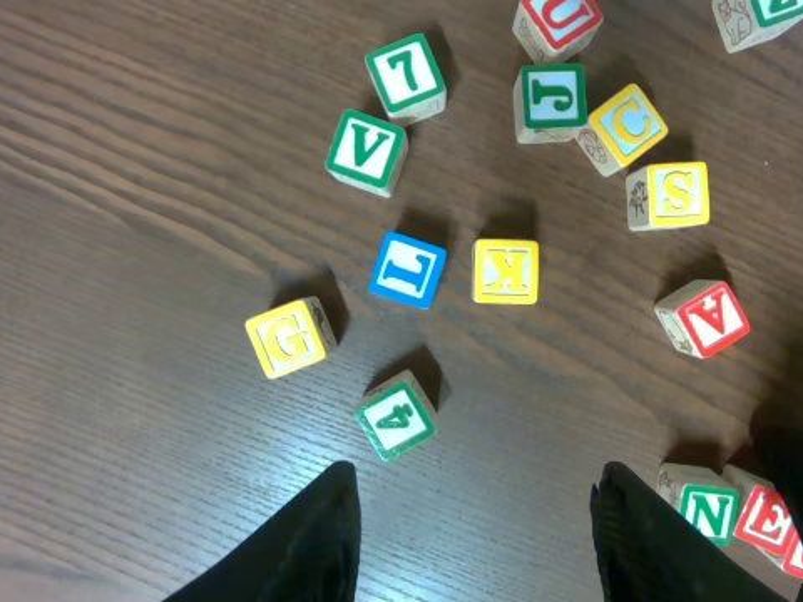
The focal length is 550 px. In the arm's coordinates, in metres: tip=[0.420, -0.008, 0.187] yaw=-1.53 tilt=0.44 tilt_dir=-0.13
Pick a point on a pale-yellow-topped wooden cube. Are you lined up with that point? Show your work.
Pale-yellow-topped wooden cube: pixel (291, 335)
Spot straight below the gripper: (440, 355)
Offset right in the image ≈ -0.070 m
Offset up in the image ≈ 0.013 m
Image right, in the arm's axes = (cos(yaw), sin(yaw)) = (cos(-1.53), sin(-1.53)) = (0.041, -0.999)
Image up, in the arm's axes = (-sin(yaw), cos(yaw)) = (0.999, 0.041)
Move = offset right · image right + offset up · image up = -0.070 · (0.041, -0.999) + 0.013 · (0.999, 0.041) = (0.010, 0.070) m
Goal = tip + move = (0.420, -0.008) + (0.010, 0.070) = (0.430, 0.062) m
Distance to move = √(0.010² + 0.070²) = 0.071 m
Lined up (within 0.02 m)? 0.071 ≥ 0.02, so no
